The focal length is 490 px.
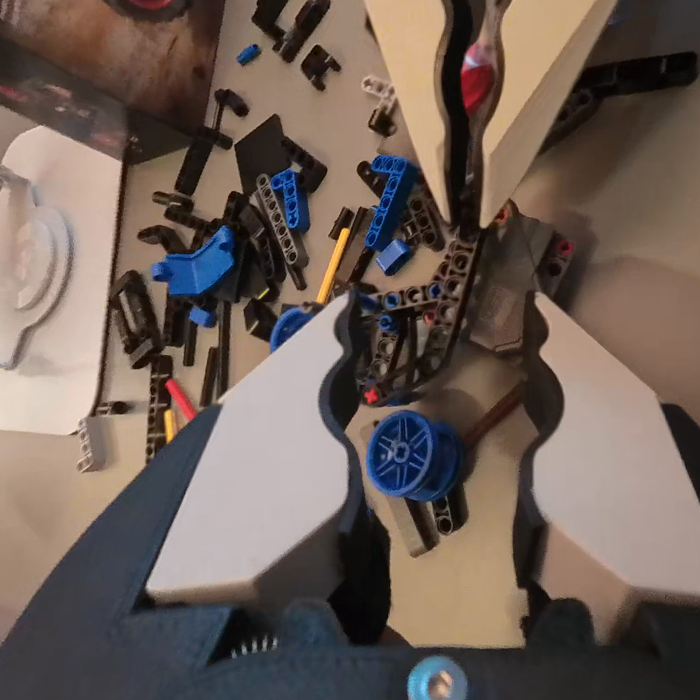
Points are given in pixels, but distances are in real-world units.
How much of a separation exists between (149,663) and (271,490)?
25 mm

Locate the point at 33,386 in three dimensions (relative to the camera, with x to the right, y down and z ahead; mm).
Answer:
(-205, 24, 378)

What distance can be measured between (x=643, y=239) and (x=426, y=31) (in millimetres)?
97

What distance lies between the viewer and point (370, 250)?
0.713ft

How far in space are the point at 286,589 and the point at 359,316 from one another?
7.4 centimetres

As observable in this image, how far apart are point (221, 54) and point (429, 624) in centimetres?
31.9

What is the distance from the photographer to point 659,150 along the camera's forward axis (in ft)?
0.492

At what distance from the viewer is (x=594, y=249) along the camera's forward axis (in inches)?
6.31

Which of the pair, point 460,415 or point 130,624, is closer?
point 130,624

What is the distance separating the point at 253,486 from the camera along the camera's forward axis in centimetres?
8.0

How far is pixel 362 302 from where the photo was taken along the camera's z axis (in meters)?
0.182

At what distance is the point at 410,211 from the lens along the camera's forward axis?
202 millimetres

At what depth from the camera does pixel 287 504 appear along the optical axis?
0.248 ft

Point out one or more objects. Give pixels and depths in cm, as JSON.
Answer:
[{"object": "blue wheel", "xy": [409, 457], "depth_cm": 17.3}, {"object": "grey block", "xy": [516, 270], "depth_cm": 15.5}]

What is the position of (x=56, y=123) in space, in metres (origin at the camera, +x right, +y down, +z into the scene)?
(-0.154, -0.125, 0.305)

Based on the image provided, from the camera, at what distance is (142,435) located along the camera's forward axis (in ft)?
1.001
